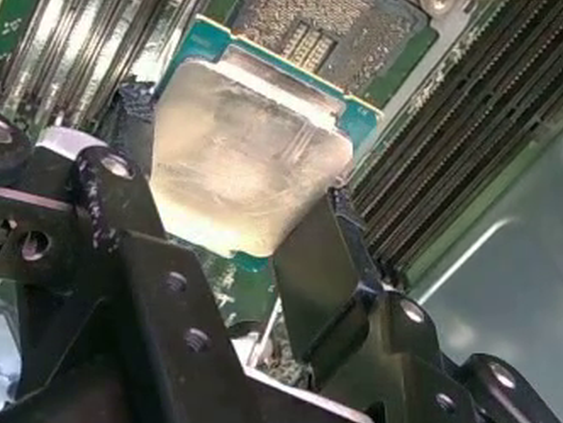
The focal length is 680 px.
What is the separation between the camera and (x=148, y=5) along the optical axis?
19.3cm

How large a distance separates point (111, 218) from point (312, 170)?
2.39 inches

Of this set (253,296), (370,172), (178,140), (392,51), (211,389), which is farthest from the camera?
(253,296)

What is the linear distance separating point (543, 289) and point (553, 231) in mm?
20

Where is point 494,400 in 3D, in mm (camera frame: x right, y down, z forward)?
(33, 30, 112)

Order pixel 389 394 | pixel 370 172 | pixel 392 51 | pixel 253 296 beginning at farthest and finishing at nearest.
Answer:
pixel 253 296 > pixel 370 172 > pixel 392 51 > pixel 389 394

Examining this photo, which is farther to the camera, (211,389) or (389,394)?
(389,394)

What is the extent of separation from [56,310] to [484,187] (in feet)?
0.581

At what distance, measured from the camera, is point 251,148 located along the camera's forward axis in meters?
0.143

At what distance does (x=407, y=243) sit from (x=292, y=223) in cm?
10.7

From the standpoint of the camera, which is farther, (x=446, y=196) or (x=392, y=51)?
(x=446, y=196)

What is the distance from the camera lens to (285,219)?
0.155 m

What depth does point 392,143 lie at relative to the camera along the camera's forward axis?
0.229 meters

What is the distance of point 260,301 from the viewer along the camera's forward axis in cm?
26.7

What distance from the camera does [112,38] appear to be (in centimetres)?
19.6

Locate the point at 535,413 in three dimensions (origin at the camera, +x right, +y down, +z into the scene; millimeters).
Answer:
(39, 32, 112)

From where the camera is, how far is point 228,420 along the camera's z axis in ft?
0.228

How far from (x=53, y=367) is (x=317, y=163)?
0.248ft

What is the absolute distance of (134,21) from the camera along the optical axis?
0.195m

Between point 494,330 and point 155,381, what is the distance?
17.9cm

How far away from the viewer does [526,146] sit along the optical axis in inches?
9.30

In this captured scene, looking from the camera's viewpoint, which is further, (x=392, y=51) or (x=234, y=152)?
(x=392, y=51)

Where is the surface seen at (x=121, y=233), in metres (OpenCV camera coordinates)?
(-0.022, 0.003, 0.092)
